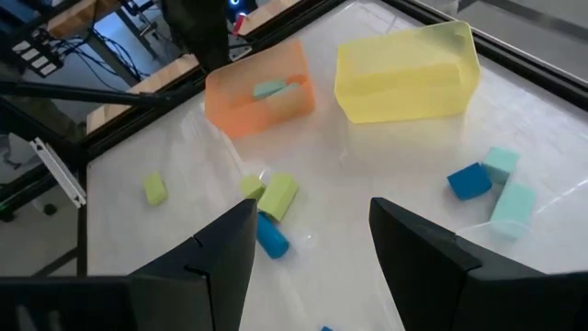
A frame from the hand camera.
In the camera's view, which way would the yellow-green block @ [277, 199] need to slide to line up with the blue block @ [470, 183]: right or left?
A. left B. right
B
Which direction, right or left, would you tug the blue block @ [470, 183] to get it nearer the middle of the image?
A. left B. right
A
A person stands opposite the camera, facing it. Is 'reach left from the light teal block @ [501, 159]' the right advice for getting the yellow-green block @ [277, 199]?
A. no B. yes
A
